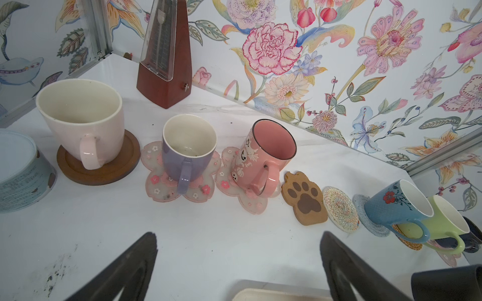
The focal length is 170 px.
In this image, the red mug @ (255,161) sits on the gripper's right.
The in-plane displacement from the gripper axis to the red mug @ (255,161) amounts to 31 mm to the right and 62 mm down.
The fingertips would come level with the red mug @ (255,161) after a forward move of 184 mm.
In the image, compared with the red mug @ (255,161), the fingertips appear lower.
